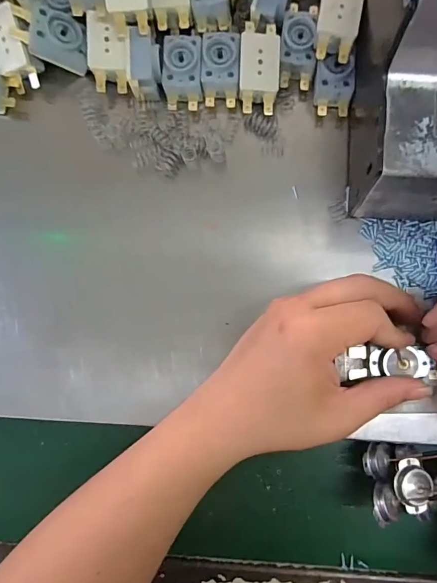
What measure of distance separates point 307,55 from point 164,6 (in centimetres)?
10.4

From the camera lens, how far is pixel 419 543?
268 mm

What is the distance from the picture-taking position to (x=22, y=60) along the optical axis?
0.311m

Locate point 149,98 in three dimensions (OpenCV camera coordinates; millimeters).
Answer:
(-47, -136, 311)

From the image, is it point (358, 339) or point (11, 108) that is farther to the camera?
point (11, 108)

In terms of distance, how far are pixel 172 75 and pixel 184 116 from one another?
2.6cm

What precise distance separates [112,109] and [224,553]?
1.138 feet

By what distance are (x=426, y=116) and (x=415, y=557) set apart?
0.299 m

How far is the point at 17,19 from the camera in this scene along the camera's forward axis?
304 millimetres

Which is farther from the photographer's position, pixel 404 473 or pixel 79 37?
pixel 79 37

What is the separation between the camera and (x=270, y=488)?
28.9 centimetres

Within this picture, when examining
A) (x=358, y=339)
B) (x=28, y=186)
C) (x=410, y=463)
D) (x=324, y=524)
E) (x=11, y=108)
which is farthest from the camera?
(x=28, y=186)

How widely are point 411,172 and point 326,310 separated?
8.6 cm

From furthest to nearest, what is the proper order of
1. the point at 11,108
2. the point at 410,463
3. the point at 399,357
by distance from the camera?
the point at 11,108 → the point at 410,463 → the point at 399,357

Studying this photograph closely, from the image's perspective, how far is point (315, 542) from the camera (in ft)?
0.916

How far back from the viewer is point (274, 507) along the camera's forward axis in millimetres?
287

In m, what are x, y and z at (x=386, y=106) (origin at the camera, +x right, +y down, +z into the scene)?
(0.091, -0.097, 0.215)

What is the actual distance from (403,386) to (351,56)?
222mm

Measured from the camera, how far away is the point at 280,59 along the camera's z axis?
0.291 m

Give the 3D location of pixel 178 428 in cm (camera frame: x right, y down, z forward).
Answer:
(-2.3, 8.5, 23.8)

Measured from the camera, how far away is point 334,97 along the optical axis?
0.290 m

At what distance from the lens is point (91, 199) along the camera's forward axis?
1.264ft

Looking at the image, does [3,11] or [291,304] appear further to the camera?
[3,11]
